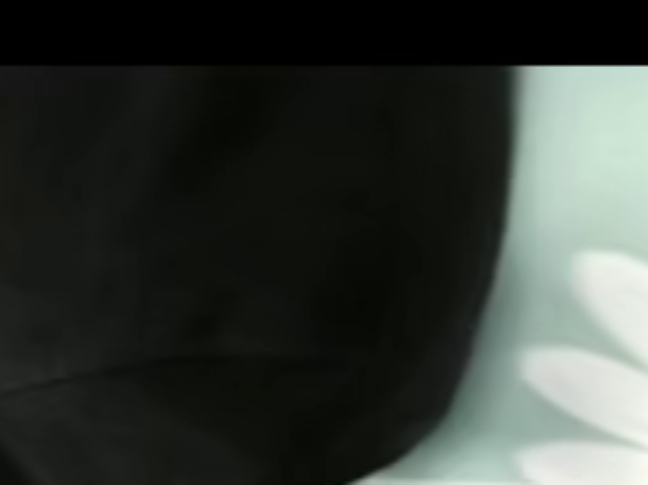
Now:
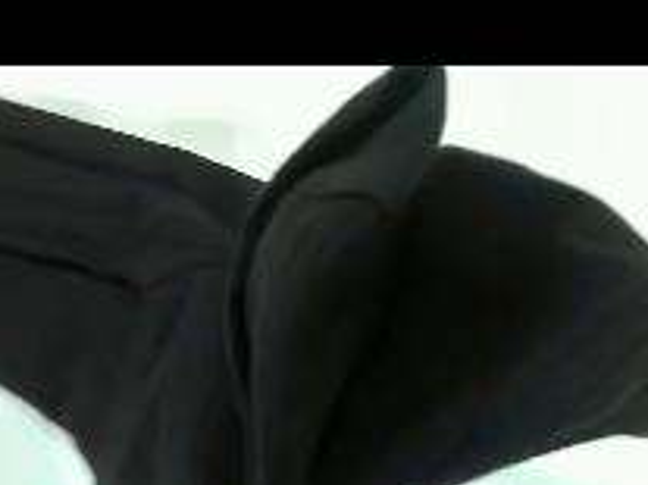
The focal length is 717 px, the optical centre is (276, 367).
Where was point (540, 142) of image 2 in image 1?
out of view
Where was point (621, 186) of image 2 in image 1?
out of view
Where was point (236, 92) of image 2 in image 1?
out of view
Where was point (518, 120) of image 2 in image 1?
out of view
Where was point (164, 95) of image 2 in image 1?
out of view
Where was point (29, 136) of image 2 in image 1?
out of view
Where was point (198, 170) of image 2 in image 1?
out of view
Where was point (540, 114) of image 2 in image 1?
out of view
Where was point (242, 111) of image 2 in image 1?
out of view
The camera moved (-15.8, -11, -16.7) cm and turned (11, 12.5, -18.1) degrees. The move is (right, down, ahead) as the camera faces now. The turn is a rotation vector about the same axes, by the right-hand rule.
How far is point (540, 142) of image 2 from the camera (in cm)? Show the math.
In image 1: out of view, so can't triangulate
Estimated depth ~ 28.2 cm
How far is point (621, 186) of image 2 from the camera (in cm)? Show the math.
In image 1: out of view, so can't triangulate
Estimated depth ~ 27.5 cm
